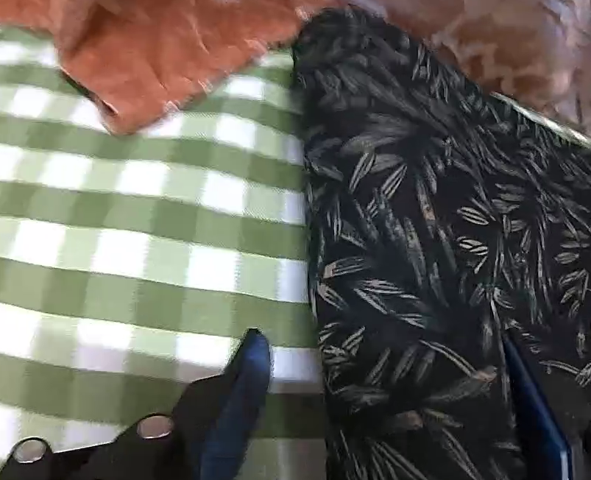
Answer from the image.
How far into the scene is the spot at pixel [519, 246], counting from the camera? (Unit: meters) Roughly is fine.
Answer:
Seen from the camera, the spot at pixel [519, 246] lies at a depth of 0.12 m.
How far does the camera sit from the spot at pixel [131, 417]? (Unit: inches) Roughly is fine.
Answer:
In this image, the depth of the spot at pixel [131, 417] is roughly 4 in.
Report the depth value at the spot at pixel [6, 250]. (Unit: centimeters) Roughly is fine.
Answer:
The spot at pixel [6, 250] lies at roughly 12 cm from the camera.
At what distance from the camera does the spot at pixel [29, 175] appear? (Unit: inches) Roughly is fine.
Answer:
From where the picture was taken, the spot at pixel [29, 175] is about 5 in away.
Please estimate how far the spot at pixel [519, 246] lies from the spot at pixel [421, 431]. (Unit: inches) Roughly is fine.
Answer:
The straight-line distance between the spot at pixel [519, 246] and the spot at pixel [421, 431] is 3 in.
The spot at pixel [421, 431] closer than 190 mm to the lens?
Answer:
yep
